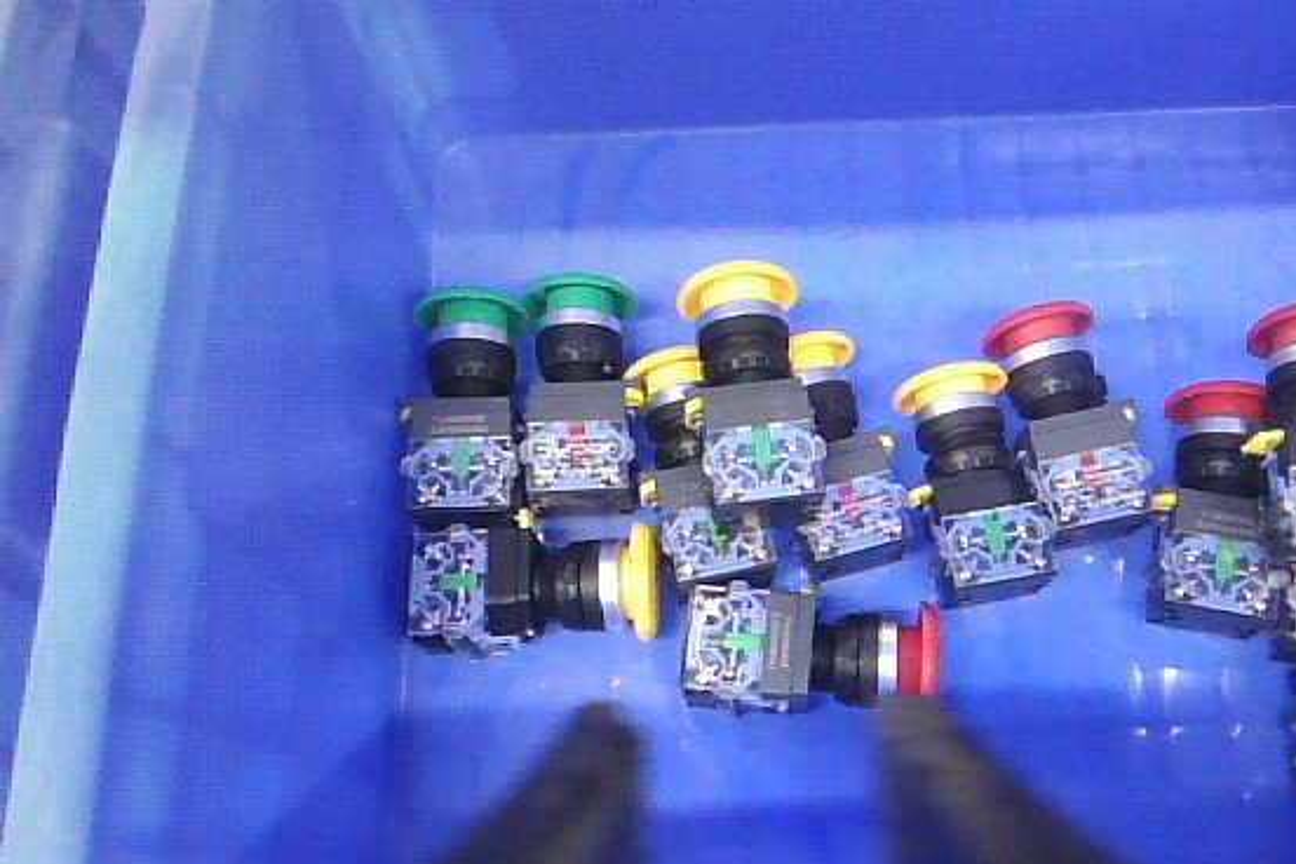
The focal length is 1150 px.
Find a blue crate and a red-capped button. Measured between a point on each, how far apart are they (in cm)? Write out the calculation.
Blue crate: at (247, 761), depth ~ 26.3 cm
Red-capped button: at (1057, 318), depth ~ 37.9 cm
Difference across the image ~ 24.6 cm
Depth difference = 37.9 - 26.3 = 11.6 cm
Distance = sqrt(difference across the image**2 + depth difference**2) = sqrt(24.6**2 + 11.6**2) = 27.2 cm
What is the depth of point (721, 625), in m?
0.349
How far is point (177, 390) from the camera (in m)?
0.243
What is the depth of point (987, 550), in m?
0.357
